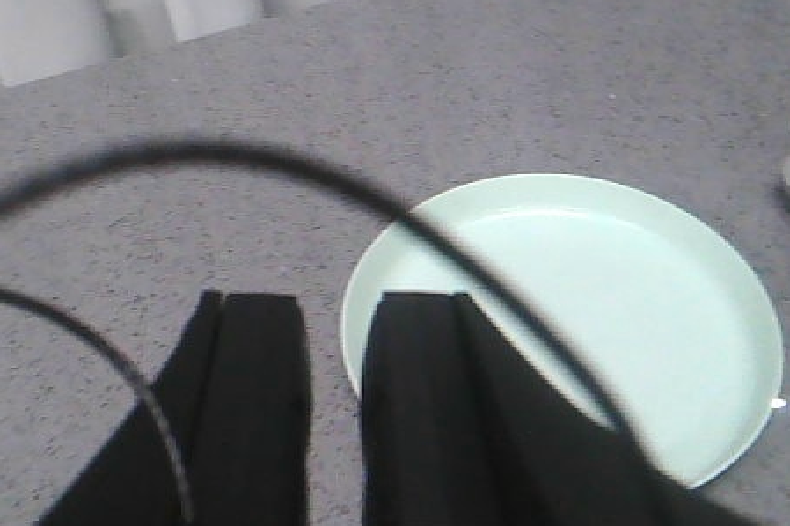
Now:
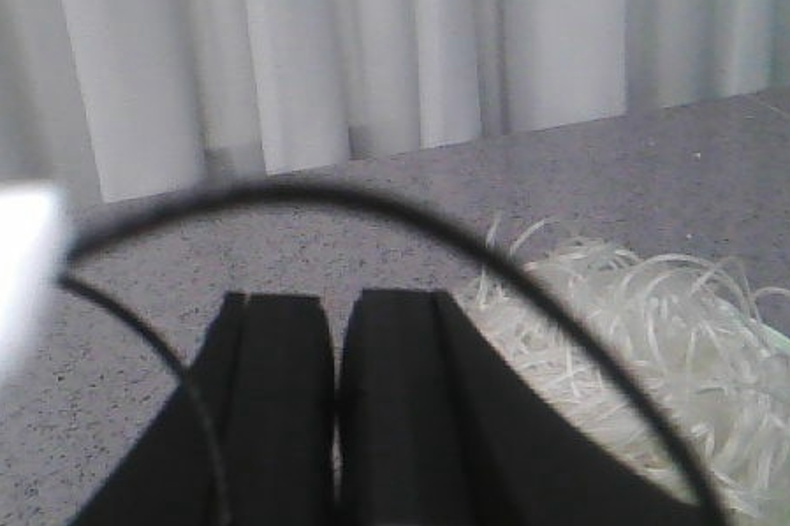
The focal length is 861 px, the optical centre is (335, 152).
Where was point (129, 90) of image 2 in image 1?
out of view
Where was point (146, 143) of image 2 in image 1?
[38, 21]
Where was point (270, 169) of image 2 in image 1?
[177, 30]
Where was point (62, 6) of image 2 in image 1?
out of view
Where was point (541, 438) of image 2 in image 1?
on the gripper
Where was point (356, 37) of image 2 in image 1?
out of view
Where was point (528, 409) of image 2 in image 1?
on the gripper
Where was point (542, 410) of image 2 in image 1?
on the gripper
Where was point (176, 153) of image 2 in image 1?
[74, 27]
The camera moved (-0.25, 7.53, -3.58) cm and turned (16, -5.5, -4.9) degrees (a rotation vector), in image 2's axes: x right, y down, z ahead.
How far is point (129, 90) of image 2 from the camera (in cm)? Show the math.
In image 1: out of view, so can't triangulate
Depth by eye ~ 65.9 cm
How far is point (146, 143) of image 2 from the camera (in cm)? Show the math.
In image 1: (38, 21)
Lens distortion: small
Without the rotation = (38, 21) rotated by (-16, 5.5, 4.9) degrees = (131, 243)
Disparity in y = 243 - 143 = 100 px
Pixels from centre = 243 - 152 = 91 px
Depth = (focal length * move down - pixels from centre * move ahead) / disparity = (861 * 7.53 - 91 * (-3.58)) / 100 = (6483.33 - (-325.78)) / 100 = 6809.11 / 100 = 68.1 cm
